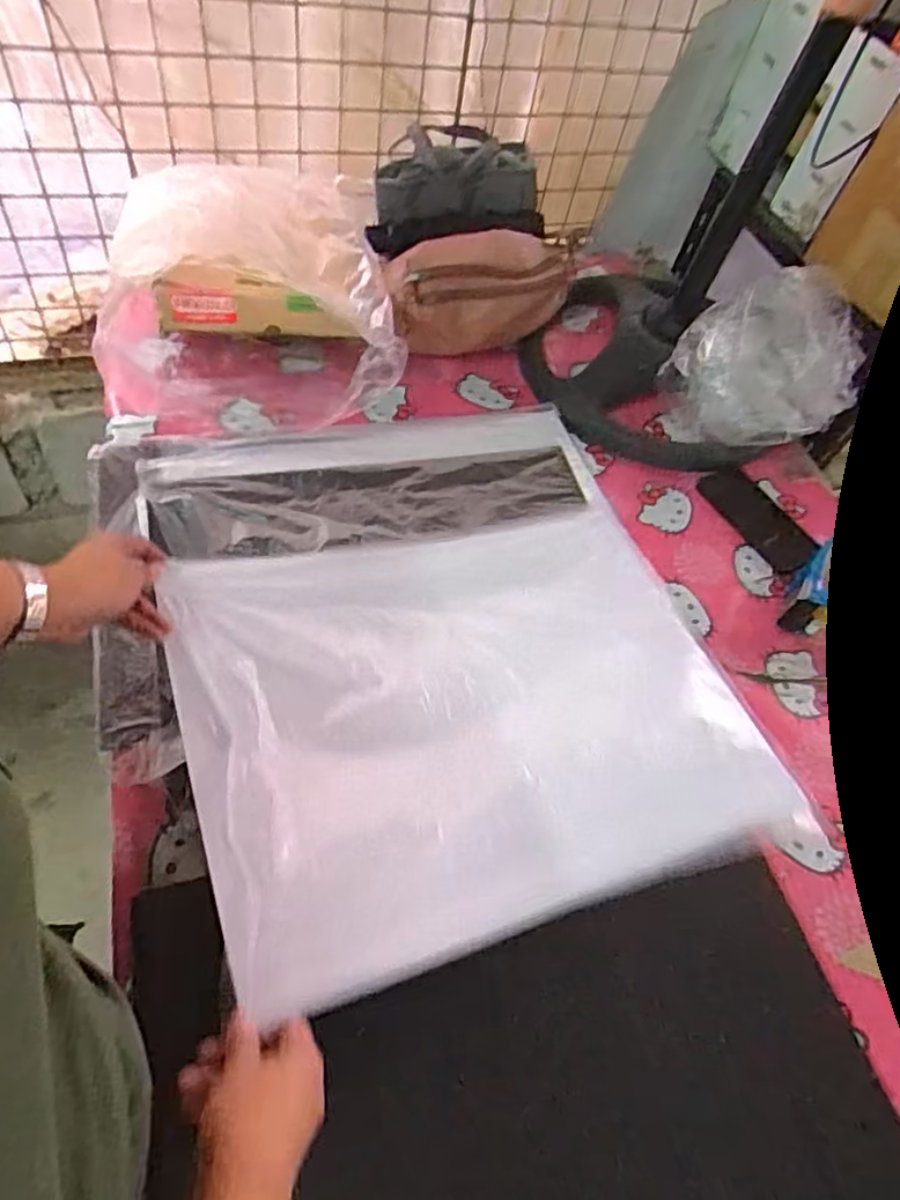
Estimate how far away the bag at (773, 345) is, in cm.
90.1
